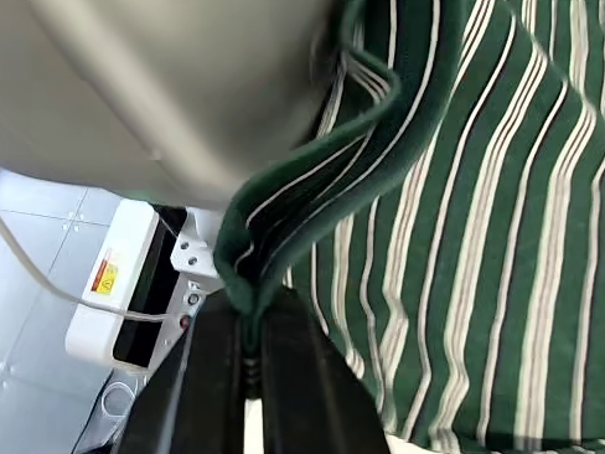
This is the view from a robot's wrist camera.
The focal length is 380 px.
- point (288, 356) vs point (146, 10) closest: Point (288, 356)
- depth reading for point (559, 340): 16.5 cm
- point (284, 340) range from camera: 6.7 cm
